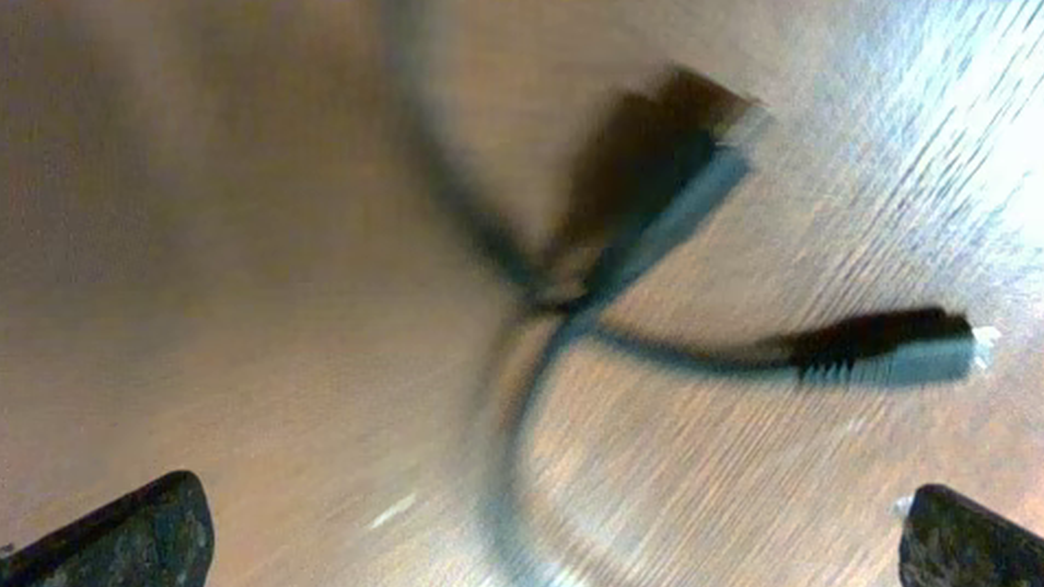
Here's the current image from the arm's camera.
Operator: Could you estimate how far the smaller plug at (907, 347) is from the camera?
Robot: About 17.3 centimeters
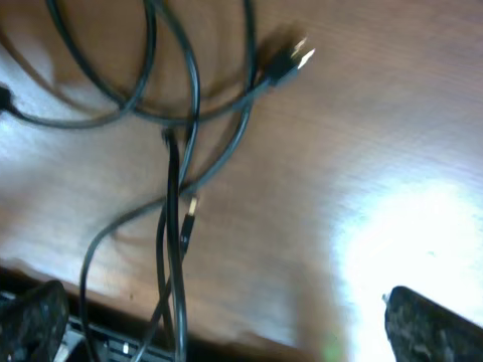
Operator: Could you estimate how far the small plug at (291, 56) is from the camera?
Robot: About 19.0 centimeters
